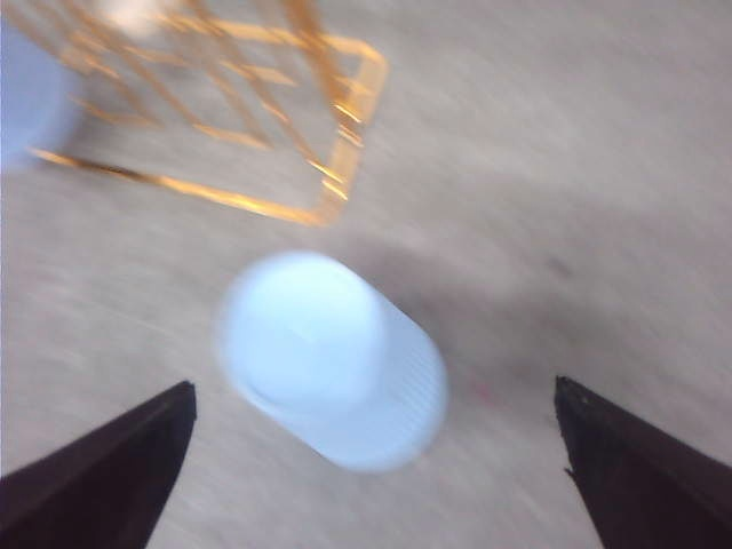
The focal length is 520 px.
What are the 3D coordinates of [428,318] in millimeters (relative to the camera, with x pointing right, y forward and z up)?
(29, 282, -25)

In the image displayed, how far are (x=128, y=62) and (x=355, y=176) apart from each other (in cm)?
20.6

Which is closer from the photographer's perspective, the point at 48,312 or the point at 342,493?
the point at 342,493

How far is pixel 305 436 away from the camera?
198 mm

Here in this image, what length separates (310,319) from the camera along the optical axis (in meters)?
0.18

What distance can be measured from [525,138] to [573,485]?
0.19 metres

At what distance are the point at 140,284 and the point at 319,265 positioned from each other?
187mm

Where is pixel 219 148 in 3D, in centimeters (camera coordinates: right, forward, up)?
(-10.5, 34.6, 8.4)

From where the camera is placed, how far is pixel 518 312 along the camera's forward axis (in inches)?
10.82

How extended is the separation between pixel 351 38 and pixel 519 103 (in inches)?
4.97

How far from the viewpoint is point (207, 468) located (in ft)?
0.91

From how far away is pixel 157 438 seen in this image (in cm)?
10.1

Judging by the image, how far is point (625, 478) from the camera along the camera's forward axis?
3.66 inches

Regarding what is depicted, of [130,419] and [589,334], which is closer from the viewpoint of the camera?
[130,419]

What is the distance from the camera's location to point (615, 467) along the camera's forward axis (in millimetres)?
96

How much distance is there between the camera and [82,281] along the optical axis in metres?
0.33

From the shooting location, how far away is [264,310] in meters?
0.18

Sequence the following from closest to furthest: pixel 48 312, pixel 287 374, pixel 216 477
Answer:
pixel 287 374
pixel 216 477
pixel 48 312

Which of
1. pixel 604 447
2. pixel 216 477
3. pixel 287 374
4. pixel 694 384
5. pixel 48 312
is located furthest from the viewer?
pixel 48 312

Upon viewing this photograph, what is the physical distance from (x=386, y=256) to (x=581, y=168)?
4.81 inches

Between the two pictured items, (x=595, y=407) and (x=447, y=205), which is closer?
(x=595, y=407)

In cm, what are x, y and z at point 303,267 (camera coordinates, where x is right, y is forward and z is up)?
(-2.6, 18.5, 0.2)

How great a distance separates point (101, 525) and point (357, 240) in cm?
23.1
